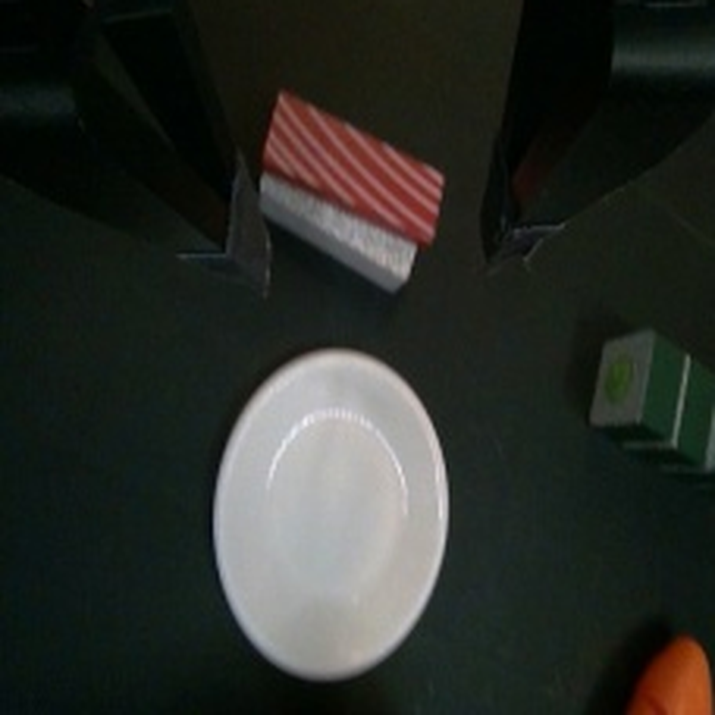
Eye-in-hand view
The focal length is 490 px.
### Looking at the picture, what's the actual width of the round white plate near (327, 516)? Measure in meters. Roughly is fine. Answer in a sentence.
My estimate is 0.09 meters.

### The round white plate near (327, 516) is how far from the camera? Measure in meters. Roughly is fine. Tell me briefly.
Approximately 0.20 meters.

